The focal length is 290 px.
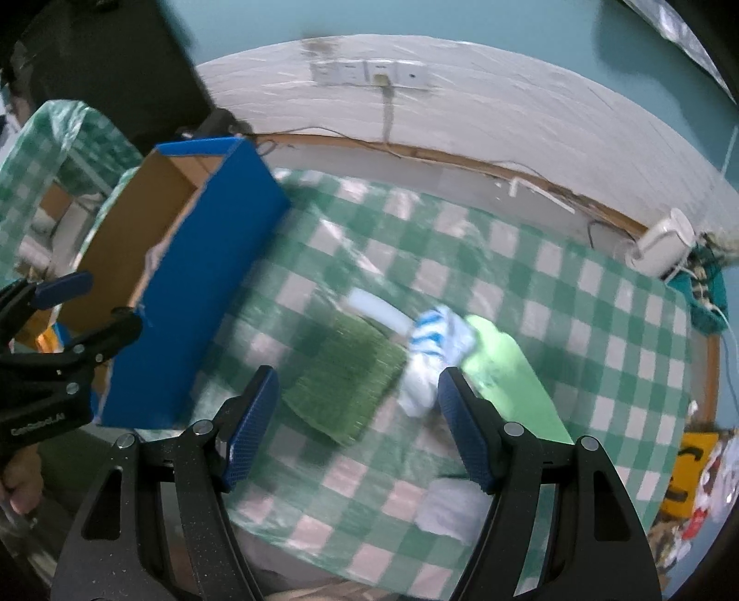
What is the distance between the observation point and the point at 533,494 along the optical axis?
0.151 feet

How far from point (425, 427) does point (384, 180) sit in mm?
767

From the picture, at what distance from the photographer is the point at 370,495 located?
21.4cm

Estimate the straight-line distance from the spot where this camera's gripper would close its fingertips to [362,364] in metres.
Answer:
0.126

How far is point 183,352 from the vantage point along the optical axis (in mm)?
243

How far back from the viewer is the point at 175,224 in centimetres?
38.0

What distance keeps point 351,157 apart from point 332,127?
13.1 centimetres

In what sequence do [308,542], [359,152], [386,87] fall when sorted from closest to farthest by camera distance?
[308,542], [386,87], [359,152]

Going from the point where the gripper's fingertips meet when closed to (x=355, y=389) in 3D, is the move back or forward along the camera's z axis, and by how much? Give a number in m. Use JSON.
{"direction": "forward", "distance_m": 0.115}

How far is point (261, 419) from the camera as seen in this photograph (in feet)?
0.302

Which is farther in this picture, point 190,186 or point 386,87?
point 386,87

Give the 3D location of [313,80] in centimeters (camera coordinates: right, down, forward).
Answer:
(-13.4, -66.6, 67.5)

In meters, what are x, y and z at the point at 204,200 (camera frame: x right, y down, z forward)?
(-0.133, -0.086, 0.213)

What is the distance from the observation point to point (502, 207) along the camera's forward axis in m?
0.723

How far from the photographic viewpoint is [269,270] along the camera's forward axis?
0.965 ft

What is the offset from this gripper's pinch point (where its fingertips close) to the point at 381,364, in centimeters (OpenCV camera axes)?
(2.1, 2.2, 12.5)

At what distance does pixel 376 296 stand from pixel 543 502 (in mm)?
279

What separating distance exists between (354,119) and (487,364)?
2.782 ft

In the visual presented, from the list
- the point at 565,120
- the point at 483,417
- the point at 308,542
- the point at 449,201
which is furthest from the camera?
the point at 565,120

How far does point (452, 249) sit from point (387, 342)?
11.8 cm

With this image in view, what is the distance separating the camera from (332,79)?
2.141 feet

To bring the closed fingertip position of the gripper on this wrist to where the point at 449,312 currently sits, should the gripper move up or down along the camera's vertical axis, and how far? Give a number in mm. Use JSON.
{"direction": "up", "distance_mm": 26}

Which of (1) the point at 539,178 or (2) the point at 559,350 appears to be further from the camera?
(1) the point at 539,178

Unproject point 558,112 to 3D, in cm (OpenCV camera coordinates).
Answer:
(50.6, -47.0, 46.4)

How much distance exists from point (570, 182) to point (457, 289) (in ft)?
2.437

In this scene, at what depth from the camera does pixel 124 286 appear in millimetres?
337

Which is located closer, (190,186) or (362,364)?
(362,364)
